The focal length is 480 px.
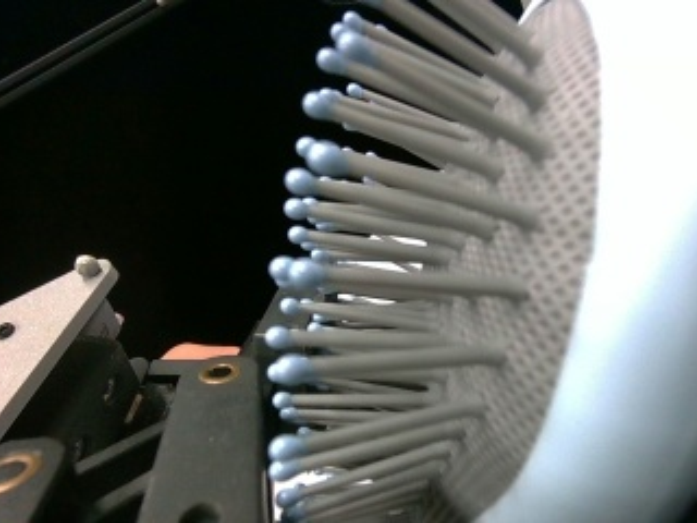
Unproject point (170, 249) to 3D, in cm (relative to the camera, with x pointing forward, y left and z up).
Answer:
(118.6, 42.5, 2.9)

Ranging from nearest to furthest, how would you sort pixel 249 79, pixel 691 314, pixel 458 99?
pixel 691 314
pixel 458 99
pixel 249 79

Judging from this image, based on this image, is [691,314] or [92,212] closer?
[691,314]

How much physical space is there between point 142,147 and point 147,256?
25.1cm

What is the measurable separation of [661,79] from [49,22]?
119.9 cm

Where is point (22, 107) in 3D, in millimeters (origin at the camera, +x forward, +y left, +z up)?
(972, 627, 298)

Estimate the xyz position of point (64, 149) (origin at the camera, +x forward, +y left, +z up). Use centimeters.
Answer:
(102.7, 58.2, 23.2)

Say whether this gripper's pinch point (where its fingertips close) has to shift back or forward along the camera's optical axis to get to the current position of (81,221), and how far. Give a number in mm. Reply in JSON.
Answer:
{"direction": "forward", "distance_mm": 956}

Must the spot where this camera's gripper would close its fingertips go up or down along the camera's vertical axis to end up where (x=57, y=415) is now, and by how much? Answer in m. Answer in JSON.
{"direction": "down", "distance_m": 0.034}

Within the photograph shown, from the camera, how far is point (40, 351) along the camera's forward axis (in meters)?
0.13

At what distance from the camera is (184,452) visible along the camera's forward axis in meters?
0.07

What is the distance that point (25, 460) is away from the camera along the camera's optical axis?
66mm

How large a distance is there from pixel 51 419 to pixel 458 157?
0.412 ft

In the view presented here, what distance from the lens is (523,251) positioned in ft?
0.19

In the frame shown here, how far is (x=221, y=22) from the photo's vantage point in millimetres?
1163

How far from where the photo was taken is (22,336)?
134mm

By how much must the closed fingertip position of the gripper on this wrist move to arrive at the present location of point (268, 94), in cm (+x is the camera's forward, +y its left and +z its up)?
(114.9, 22.4, 44.4)

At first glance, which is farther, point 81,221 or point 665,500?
point 81,221

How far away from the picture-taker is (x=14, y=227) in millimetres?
997

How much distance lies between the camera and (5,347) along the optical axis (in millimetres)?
132

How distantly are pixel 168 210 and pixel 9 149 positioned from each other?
315 millimetres

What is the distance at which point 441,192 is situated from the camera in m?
0.07

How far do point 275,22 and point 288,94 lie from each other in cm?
17.8

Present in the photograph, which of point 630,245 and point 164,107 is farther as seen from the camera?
point 164,107

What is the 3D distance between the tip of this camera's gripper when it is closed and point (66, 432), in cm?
10.2

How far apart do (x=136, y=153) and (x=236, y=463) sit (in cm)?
117.2

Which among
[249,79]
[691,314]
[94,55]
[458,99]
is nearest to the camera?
[691,314]
